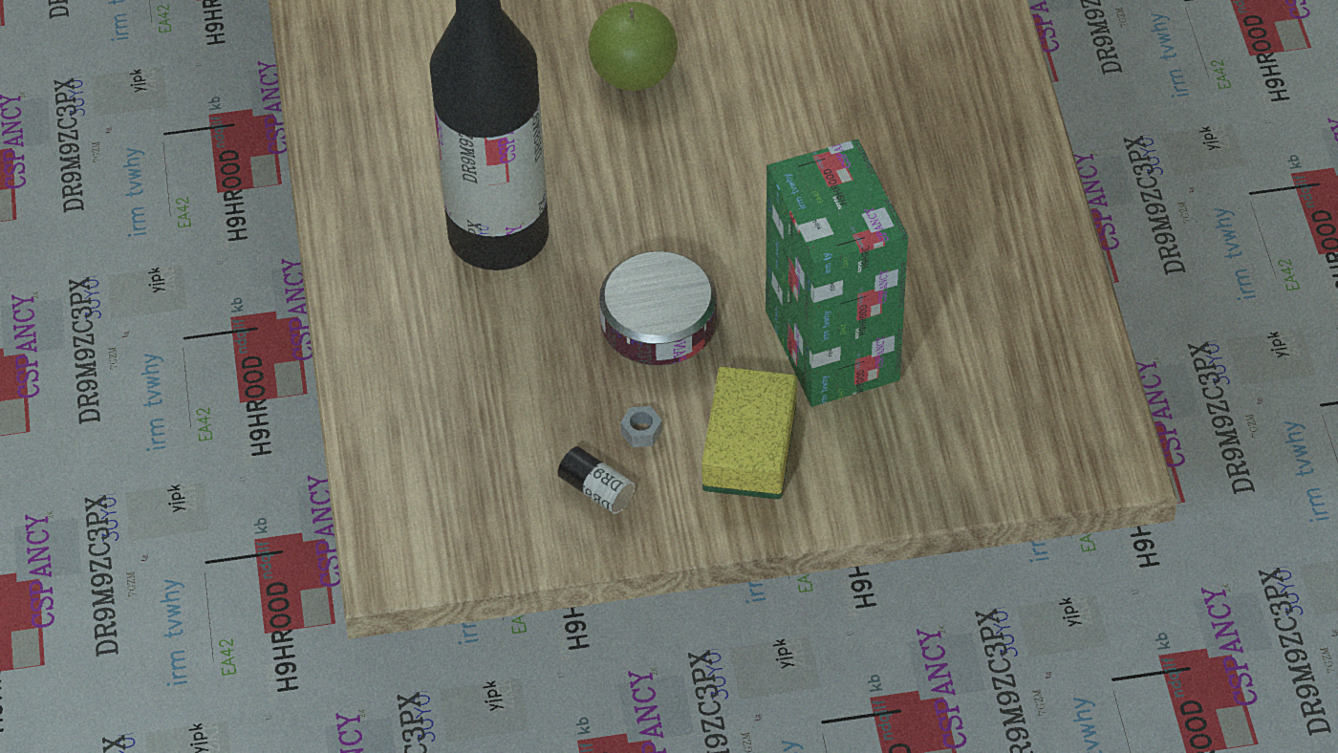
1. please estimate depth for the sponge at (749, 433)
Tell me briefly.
Roughly 8.2 ft from the viewpoint.
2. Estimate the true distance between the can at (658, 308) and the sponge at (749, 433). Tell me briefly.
Estimated: 0.4 ft.
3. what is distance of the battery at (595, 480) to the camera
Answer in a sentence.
The battery at (595, 480) sits about 8.1 ft away.
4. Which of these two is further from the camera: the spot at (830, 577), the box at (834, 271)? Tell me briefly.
Probably the spot at (830, 577).
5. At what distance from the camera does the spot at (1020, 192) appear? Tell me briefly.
Depth: 8.7 ft.
